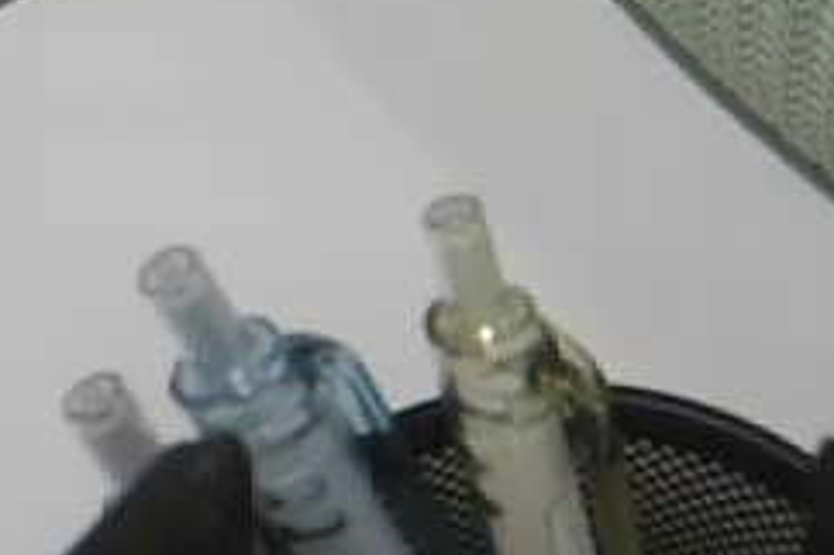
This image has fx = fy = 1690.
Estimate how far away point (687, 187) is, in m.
0.299
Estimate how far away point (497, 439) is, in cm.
15.5
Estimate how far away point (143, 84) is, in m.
0.312
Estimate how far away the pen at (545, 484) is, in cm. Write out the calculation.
Actual size ≈ 1.4 cm
Edge pixels: (482, 503), (621, 463)
Size in the image = sqrt((621 - 482)^2 + (503 - 463)^2) = 145 px
Distance = focal length * actual size / size in the image = 1690 * 1.4 / 145 = 16.3 cm
